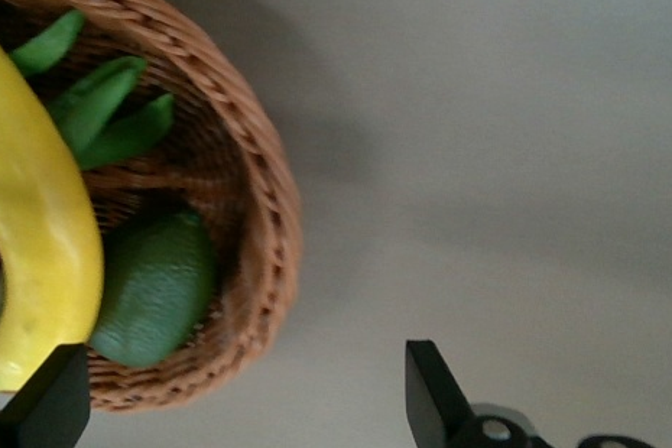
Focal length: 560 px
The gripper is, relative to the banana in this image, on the right.
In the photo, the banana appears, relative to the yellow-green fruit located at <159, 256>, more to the left.
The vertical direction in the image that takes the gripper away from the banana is down.
